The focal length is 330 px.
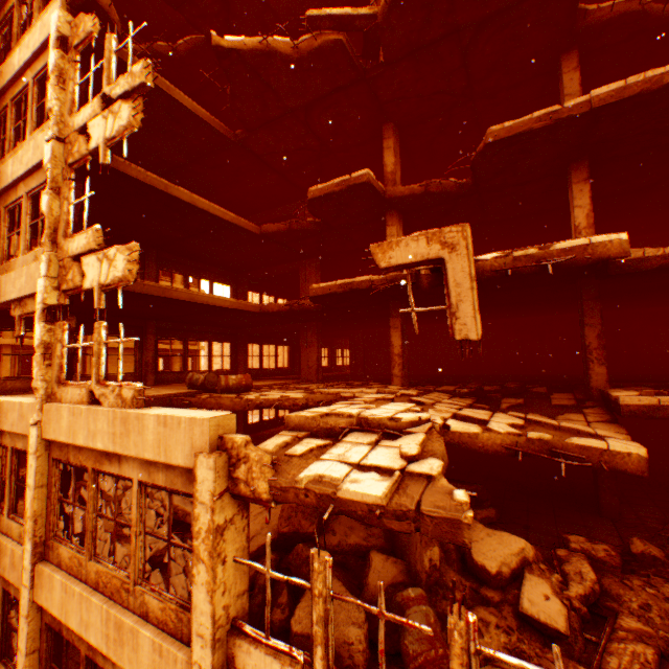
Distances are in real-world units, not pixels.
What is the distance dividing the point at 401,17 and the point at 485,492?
10819 millimetres

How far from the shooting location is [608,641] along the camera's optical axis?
422 centimetres

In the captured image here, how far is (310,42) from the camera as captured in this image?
27.9ft

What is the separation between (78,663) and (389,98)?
54.7ft

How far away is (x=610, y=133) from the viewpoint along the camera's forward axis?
24.4ft

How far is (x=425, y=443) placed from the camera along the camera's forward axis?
4.48 metres

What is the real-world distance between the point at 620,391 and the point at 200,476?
843cm

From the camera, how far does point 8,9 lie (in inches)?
380

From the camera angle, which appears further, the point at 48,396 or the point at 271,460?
the point at 48,396

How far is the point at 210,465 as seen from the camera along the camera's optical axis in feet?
13.5

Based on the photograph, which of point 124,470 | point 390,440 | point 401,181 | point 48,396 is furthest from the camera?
point 401,181

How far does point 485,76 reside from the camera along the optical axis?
9.49 meters

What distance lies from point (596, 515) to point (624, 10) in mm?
11836

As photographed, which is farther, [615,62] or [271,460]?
[615,62]

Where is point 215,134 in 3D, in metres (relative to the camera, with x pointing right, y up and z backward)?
(-4.08, 6.89, -11.52)

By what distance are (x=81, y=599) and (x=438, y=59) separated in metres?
14.0

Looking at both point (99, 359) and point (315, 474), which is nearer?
point (315, 474)

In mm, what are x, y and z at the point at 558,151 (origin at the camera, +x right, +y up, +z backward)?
(5462, 4469, -8148)

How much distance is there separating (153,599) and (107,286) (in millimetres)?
5082

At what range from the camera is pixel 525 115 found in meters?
11.0

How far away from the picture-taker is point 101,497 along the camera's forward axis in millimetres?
5938

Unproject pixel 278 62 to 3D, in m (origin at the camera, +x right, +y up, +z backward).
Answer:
(-1.49, 7.23, -8.88)

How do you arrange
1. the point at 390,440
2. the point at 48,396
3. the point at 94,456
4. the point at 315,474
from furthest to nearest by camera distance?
the point at 48,396 > the point at 94,456 > the point at 390,440 > the point at 315,474
